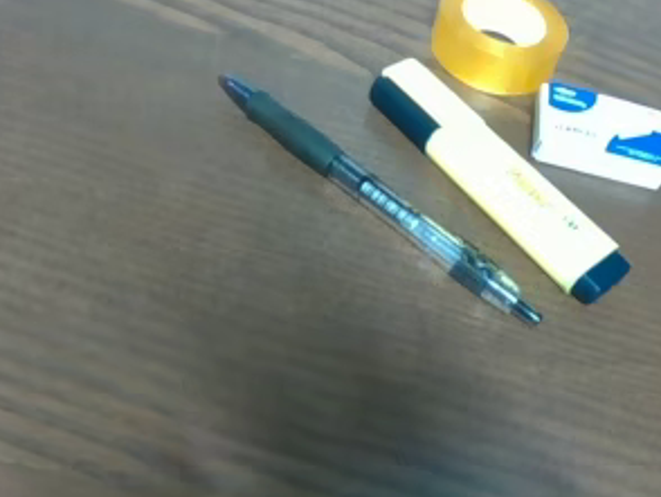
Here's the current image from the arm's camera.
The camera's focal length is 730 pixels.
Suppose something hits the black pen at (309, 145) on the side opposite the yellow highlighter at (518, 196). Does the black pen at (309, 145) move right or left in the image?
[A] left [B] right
[B] right
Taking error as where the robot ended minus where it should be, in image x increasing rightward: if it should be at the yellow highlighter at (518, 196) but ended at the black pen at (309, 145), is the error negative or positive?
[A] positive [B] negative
[B] negative
